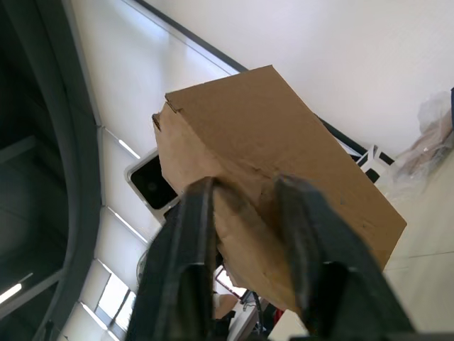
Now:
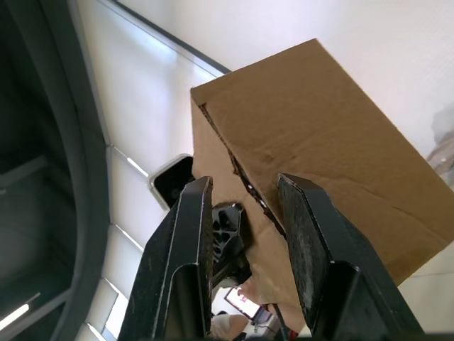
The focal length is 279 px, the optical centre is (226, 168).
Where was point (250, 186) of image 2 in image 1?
moved
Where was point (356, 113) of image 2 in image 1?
moved
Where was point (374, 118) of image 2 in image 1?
moved
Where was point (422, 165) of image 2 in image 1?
moved
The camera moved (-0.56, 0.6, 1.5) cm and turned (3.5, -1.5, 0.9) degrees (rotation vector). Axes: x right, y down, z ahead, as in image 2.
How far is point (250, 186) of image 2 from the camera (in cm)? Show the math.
Match in image 1: it moved, so can't triangulate
Depth ~ 11.4 cm
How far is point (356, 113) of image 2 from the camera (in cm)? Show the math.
Match in image 1: it moved, so can't triangulate
Depth ~ 12.5 cm
